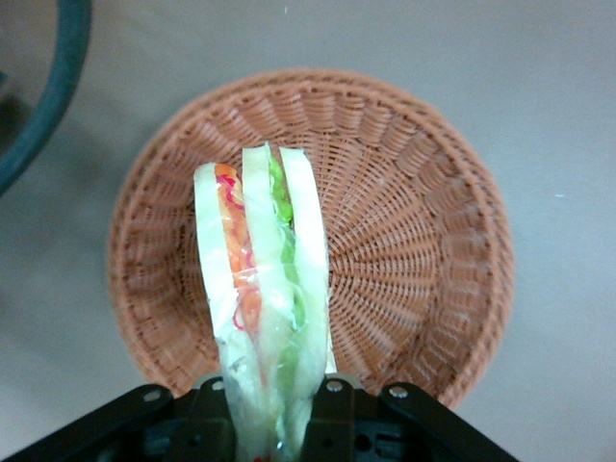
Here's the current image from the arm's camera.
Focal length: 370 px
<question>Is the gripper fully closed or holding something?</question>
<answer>Partly open, holding something</answer>
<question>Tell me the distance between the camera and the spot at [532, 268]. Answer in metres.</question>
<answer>0.314</answer>
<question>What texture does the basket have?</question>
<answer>Woven wicker</answer>
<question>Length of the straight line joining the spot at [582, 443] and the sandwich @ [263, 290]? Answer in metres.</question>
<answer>0.378</answer>
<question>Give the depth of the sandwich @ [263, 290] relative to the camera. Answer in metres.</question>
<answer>0.121</answer>
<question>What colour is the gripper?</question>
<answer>Black</answer>
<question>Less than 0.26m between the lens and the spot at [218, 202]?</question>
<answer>Yes.</answer>
